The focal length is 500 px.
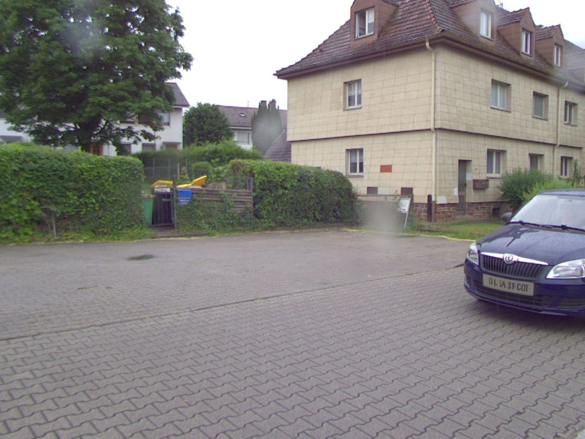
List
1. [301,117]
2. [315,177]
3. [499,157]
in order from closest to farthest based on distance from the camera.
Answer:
1. [315,177]
2. [499,157]
3. [301,117]

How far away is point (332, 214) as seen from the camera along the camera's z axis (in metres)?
17.7

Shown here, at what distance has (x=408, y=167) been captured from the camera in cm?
1822

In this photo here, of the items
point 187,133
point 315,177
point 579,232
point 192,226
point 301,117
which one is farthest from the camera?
point 187,133

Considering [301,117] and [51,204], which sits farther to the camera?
[301,117]

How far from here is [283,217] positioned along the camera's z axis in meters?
16.1

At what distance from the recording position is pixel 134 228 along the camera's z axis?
510 inches

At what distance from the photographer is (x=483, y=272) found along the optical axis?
5.63 metres

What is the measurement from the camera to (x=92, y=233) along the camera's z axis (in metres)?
12.4

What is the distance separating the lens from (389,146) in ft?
61.6

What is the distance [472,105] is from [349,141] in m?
4.97

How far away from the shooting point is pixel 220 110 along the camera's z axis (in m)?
53.3

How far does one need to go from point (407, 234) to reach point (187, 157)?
55.4ft

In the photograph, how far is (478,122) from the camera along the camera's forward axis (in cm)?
1842

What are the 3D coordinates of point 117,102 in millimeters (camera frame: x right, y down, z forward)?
(-8938, -5751, 25999)

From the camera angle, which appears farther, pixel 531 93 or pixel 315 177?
pixel 531 93

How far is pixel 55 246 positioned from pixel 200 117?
43.5m

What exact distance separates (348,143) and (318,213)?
4.48 metres

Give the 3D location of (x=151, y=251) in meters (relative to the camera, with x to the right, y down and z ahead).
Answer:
(-2.79, 0.60, 10.19)

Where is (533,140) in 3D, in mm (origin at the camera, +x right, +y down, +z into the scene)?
(10732, -3357, 21799)

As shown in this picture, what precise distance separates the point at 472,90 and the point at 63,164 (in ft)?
45.3

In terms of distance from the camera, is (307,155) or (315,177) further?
(307,155)

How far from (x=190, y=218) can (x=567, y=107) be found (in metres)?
22.1
